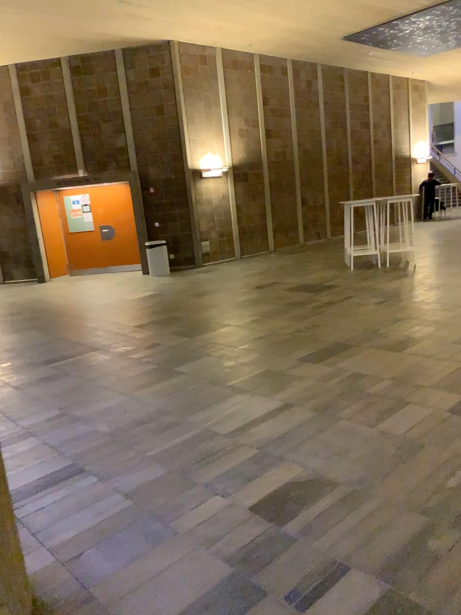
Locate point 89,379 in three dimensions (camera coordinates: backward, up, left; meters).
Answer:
(-4.43, -0.68, 1.22)

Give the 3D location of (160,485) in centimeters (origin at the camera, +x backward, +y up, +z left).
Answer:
(-265, -96, 36)

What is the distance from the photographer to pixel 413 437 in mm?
2887

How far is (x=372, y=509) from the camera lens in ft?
7.50

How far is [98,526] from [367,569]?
1.20 meters

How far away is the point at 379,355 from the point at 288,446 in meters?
1.70

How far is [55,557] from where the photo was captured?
216cm

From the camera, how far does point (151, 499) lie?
2527 mm

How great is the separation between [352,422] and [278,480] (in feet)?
2.53

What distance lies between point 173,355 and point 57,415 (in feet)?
4.68

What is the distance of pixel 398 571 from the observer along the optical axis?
1905mm

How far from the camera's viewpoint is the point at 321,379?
3930 millimetres

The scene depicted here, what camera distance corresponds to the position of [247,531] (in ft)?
7.29

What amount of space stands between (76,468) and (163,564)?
3.46 feet

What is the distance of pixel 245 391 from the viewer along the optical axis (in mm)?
3861

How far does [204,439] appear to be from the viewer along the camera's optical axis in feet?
10.3

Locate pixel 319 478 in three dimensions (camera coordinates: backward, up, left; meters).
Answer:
(-2.58, -0.89, -0.45)

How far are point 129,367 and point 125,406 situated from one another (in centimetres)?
91
